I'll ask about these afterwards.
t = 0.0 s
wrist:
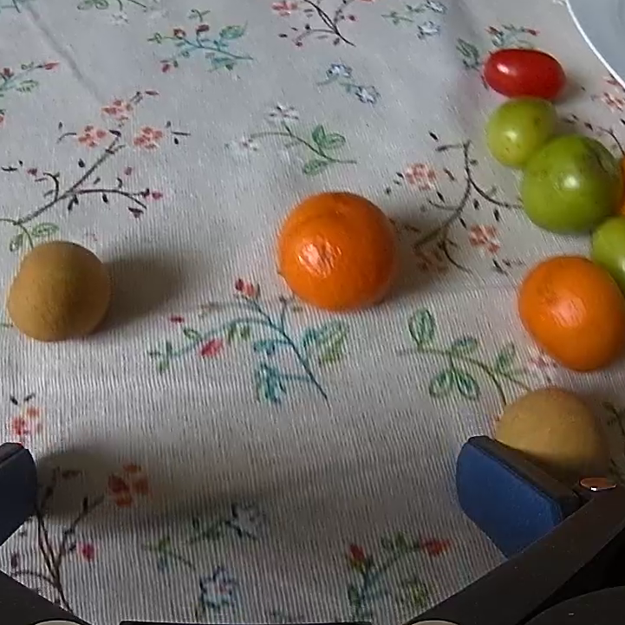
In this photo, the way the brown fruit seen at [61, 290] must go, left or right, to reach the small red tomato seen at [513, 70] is right.
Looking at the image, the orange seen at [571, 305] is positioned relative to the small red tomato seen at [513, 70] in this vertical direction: down.
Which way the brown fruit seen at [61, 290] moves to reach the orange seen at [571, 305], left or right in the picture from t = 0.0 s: right.
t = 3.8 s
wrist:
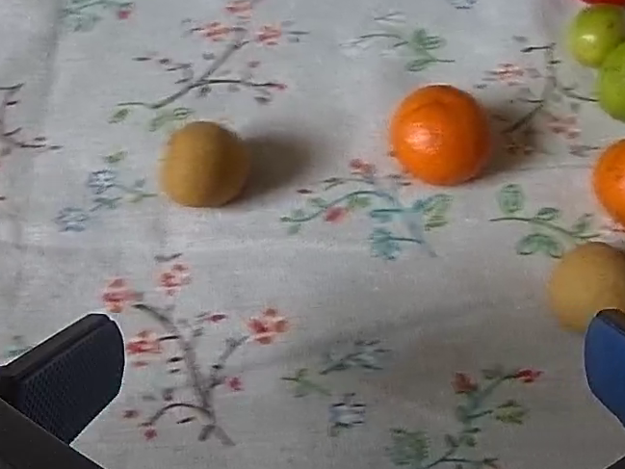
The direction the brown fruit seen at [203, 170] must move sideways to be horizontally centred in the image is right.
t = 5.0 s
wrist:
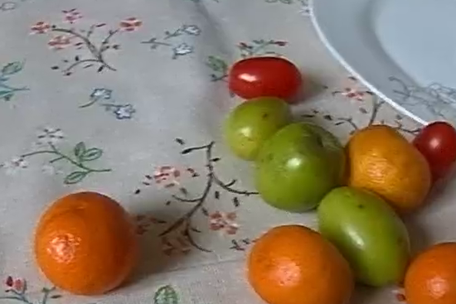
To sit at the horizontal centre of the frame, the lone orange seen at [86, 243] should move right.
